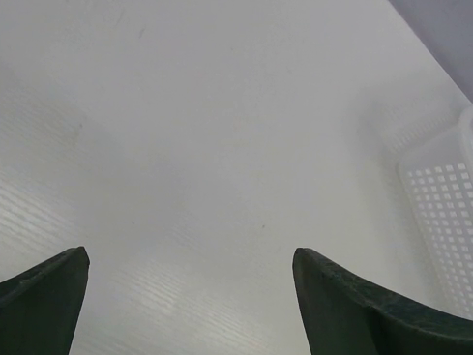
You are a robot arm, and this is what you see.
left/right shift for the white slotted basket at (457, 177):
269 mm right
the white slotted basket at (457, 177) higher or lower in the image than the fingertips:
higher
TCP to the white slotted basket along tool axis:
193 mm
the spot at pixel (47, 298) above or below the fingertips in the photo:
below
